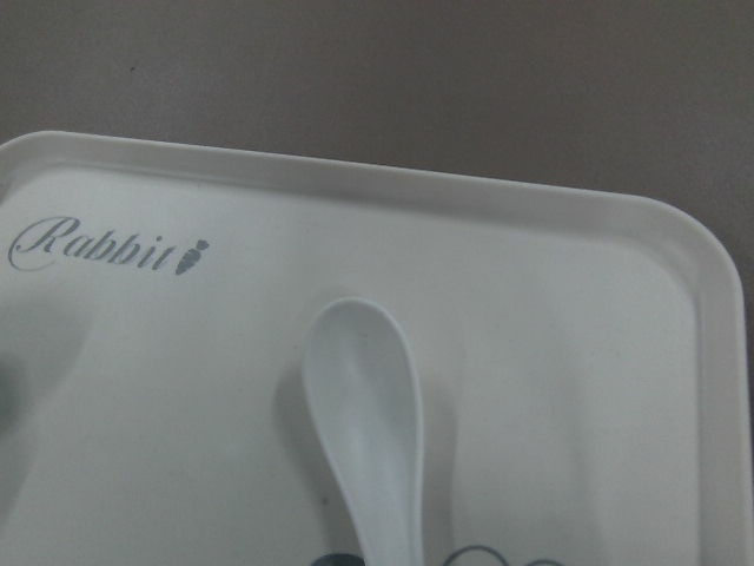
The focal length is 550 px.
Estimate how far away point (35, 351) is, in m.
0.21
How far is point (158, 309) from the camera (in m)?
0.21
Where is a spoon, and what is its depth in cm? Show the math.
Position in the image: (359, 377)
Endpoints: (321, 441), (422, 426)
Size in pixels = sqrt((422 - 321)^2 + (441 - 426)^2) = 102 px
True size: about 3.3 cm
Depth = focal length * true size / size in pixels = 550 * 3.3 / 102 = 17.8 cm
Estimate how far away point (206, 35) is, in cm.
27.8
